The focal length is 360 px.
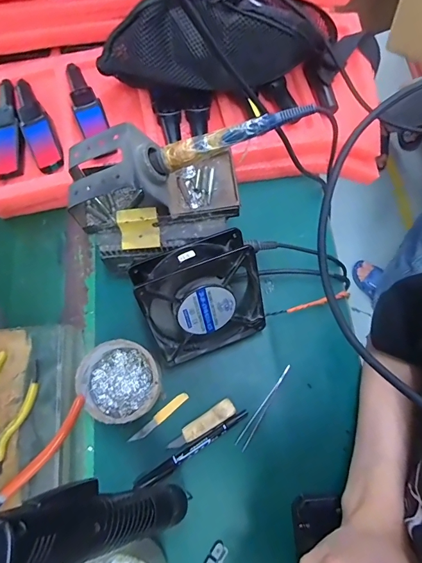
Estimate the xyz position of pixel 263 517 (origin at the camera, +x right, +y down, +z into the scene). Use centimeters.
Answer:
(5.5, 24.6, 37.5)

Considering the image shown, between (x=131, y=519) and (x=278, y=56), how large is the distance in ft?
1.541

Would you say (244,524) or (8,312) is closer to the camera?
(244,524)

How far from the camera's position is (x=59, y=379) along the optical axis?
1.178ft

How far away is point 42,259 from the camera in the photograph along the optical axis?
18.69 inches

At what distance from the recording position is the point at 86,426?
1.288 feet

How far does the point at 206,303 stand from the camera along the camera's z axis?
36.1 cm

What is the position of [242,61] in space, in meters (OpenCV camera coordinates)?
(0.036, -0.248, 0.406)

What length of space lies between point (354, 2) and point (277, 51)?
79.6 centimetres

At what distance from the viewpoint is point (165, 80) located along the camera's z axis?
43.0 centimetres

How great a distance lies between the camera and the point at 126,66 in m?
0.429

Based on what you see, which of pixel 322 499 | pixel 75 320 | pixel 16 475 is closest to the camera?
pixel 16 475

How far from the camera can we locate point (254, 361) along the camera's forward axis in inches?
16.68

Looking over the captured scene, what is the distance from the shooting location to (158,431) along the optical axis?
1.313ft

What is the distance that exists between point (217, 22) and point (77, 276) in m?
0.326

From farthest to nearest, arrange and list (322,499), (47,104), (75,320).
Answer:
1. (47,104)
2. (75,320)
3. (322,499)

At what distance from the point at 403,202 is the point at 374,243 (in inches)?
6.99

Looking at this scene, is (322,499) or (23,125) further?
(23,125)

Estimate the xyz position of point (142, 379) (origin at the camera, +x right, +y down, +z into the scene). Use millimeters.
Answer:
(-75, 107, 389)

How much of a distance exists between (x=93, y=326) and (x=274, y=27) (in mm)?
383

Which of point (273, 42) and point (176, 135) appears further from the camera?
point (176, 135)

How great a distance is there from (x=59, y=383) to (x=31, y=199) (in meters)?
0.243

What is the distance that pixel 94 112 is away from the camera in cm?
46.2
